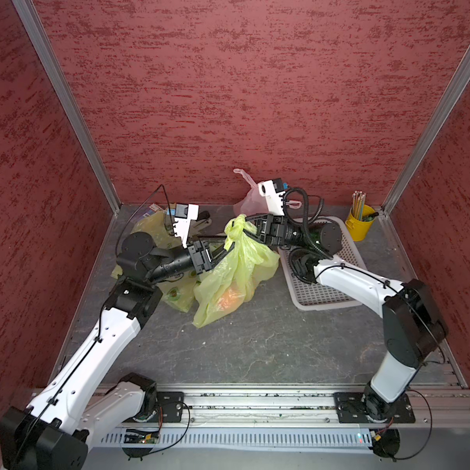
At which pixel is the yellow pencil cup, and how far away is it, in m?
(360, 230), 1.071 m
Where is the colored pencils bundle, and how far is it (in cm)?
(358, 197), 102.4 cm
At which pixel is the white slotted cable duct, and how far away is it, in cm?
(113, 437), 71.6 cm
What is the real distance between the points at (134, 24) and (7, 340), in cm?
86.3
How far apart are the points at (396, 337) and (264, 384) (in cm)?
45.7
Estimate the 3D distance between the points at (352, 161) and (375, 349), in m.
0.666
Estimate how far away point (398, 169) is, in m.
1.126
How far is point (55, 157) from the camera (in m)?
0.867
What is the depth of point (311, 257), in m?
0.632
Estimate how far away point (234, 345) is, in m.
0.865
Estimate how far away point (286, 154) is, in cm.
105.5
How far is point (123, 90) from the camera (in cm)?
88.6
